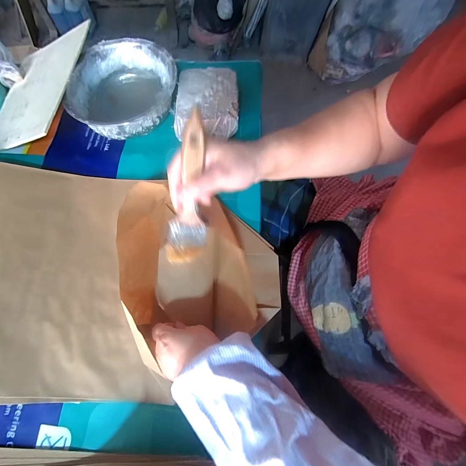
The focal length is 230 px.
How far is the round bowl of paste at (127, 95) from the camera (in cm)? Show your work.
Edges: (65, 89), (175, 88)
Real size across the view: about 22.7 cm
Size in pixels = sqrt((175 - 65)^2 + (89 - 88)^2) = 110 px
Depth = focal length * real size / size in pixels = 230 * 22.7 / 110 = 47.5 cm
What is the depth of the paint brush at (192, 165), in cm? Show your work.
Edges: (192, 111), (191, 259)
Real size across the view: about 16.3 cm
Size in pixels = sqrt((192 - 191)^2 + (259 - 111)^2) = 148 px
Depth = focal length * real size / size in pixels = 230 * 16.3 / 148 = 25.3 cm
